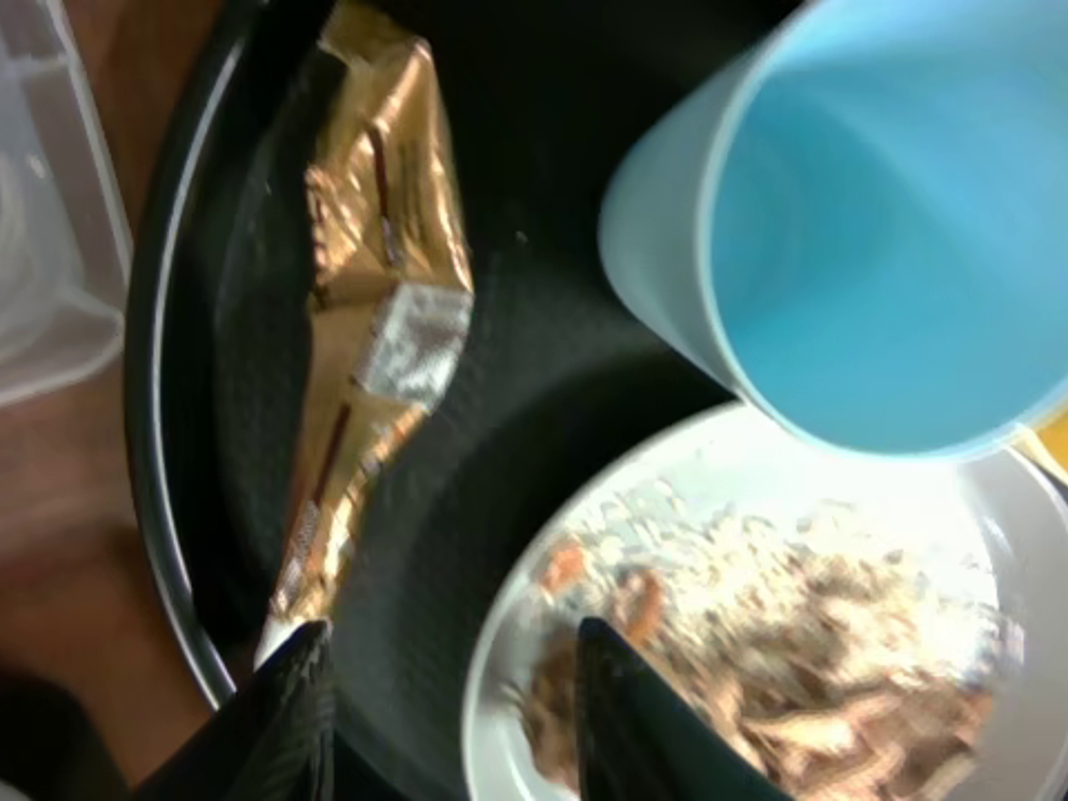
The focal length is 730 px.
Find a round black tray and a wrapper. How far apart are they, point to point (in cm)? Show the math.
Round black tray: at (564, 70), depth ≈ 18.0 cm
Wrapper: at (392, 297), depth ≈ 16.9 cm
Difference across the image ≈ 7.2 cm
Depth difference = 18.0 − 16.9 = 1.1 cm
Total distance = √(difference across the image² + depth difference²) = √(7.2² + 1.1²) = 7.3 cm
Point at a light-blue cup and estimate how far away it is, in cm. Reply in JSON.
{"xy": [886, 208], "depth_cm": 16.0}
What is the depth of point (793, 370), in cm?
15.8
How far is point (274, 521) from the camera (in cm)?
19.5
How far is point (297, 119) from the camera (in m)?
0.174
